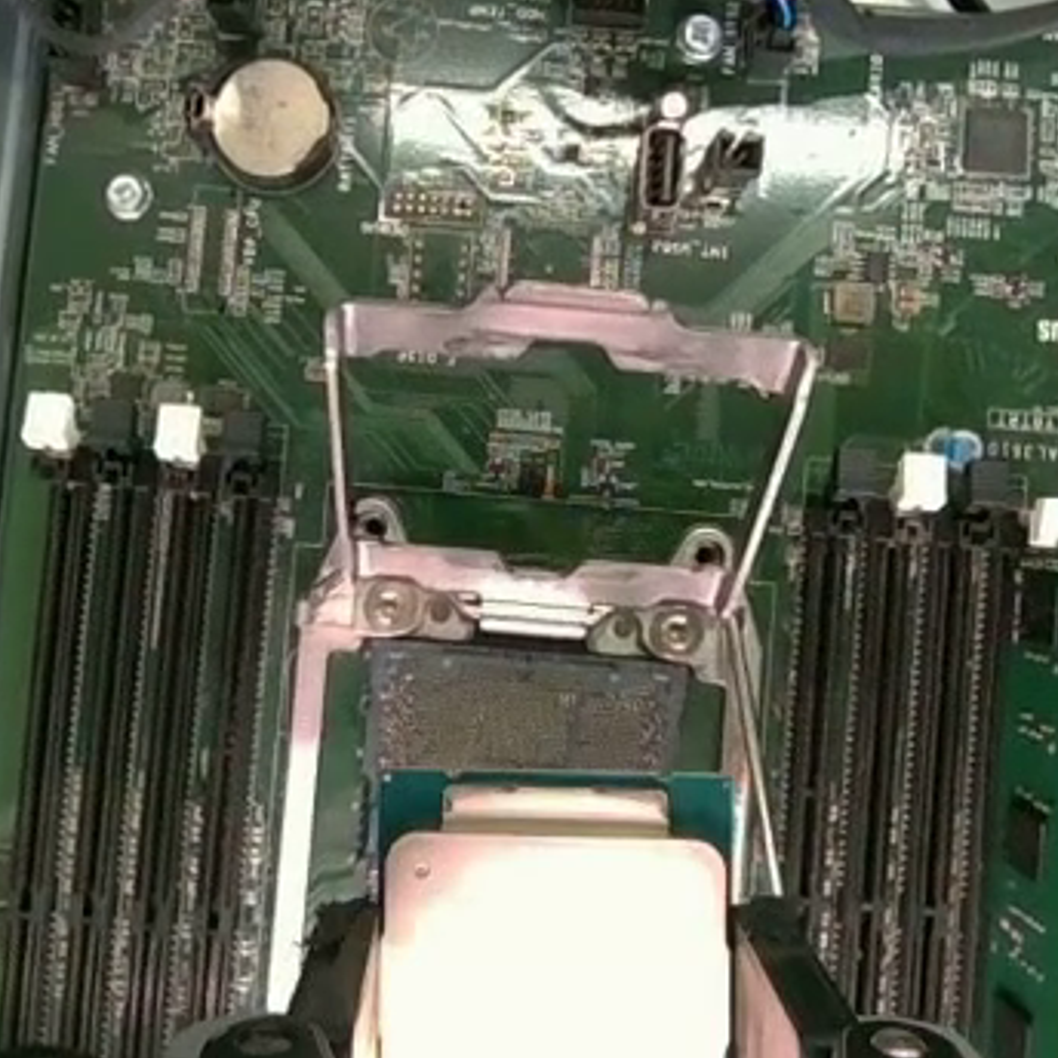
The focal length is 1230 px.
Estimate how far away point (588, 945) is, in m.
0.14
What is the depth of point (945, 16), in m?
0.20
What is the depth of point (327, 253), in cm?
20.7
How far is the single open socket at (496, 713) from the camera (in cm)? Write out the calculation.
Physical span: about 5.9 cm
Edge pixels: (364, 713), (724, 713)
Span in pixels = 724 - 364 = 360 px
Depth = focal length * physical span / span in pixels = 1230 * 5.9 / 360 = 20.2 cm
